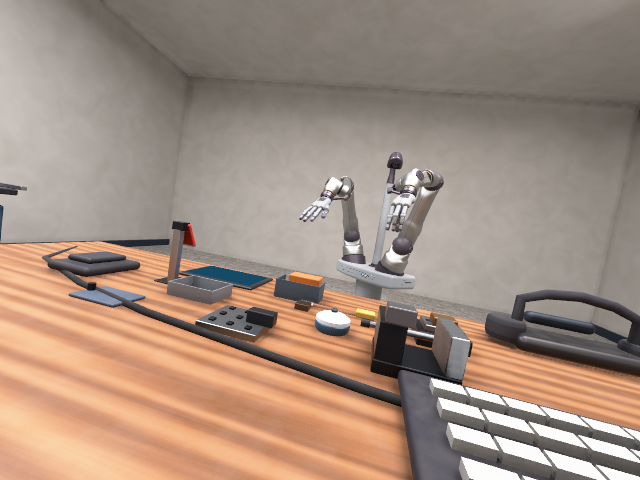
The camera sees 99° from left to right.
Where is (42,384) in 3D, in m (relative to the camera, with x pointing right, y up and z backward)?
(-0.333, -0.173, -0.325)

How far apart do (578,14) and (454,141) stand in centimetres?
211.3

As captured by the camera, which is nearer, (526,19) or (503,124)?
(526,19)

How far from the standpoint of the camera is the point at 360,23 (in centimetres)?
365.3

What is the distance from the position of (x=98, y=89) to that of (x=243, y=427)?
5.776m

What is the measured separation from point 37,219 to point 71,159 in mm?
981

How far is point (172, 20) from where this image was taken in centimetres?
422.5

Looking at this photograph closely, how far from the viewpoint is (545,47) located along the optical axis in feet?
11.613

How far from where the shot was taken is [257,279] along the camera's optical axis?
3.170ft

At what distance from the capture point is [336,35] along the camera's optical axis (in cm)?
395.7

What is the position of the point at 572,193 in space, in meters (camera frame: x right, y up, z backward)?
(4.292, 0.790, -4.605)

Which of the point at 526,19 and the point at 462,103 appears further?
the point at 462,103

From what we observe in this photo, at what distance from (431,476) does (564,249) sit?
236.23 inches

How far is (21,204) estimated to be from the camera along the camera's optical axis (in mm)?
3565

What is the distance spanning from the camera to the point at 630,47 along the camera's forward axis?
332.2cm

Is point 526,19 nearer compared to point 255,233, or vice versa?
point 526,19

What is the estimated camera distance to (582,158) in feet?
14.977

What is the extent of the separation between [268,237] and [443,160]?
372.0 cm

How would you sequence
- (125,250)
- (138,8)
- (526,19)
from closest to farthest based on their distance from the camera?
(125,250) < (526,19) < (138,8)

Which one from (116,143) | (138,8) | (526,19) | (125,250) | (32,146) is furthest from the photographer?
(116,143)

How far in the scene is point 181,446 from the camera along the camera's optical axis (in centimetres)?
27.3

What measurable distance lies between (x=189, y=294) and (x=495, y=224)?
543.8cm

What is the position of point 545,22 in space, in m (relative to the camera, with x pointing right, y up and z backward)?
(2.638, 2.545, -3.170)
